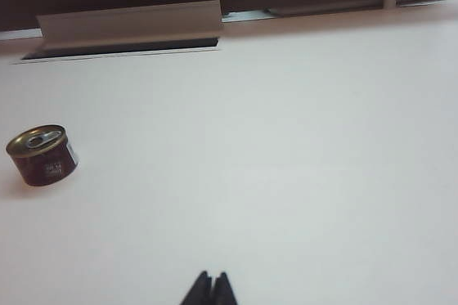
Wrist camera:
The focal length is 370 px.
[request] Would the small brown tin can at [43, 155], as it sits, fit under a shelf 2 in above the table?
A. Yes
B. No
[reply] A.
